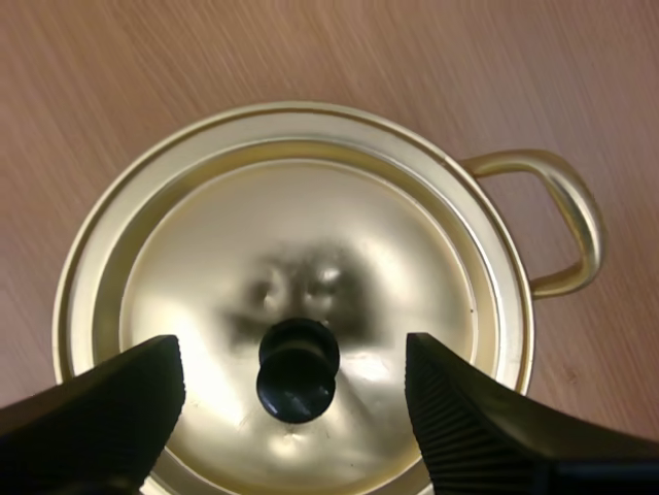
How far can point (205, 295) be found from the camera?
14.6 cm

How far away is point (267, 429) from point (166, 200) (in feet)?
0.30

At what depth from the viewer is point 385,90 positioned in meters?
0.20

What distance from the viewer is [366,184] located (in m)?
0.14

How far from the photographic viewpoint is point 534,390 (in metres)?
0.22

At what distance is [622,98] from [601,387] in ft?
0.52

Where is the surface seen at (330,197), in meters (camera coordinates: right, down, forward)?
(-0.002, -0.017, 0.143)

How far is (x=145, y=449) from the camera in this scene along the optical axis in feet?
0.31

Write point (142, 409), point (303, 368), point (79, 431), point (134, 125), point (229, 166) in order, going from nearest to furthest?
point (79, 431) → point (142, 409) → point (303, 368) → point (229, 166) → point (134, 125)

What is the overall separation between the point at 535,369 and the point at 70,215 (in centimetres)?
26.1

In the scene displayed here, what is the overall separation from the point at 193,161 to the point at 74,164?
0.11m

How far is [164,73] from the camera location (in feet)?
0.65

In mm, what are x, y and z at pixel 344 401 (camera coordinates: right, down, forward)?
(3, 58, 148)

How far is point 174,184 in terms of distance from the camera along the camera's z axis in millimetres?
137

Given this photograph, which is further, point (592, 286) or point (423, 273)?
point (592, 286)

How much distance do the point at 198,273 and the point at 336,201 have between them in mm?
57

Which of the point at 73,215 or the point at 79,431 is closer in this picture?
the point at 79,431

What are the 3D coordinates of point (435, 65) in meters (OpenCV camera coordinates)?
(0.049, -0.091, 0.201)

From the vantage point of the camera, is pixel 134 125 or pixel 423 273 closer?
pixel 423 273

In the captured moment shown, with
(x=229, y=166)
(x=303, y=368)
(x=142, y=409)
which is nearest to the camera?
(x=142, y=409)

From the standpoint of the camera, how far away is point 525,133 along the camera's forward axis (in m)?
0.21

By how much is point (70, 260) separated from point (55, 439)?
0.290 ft

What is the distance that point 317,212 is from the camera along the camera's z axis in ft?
0.47
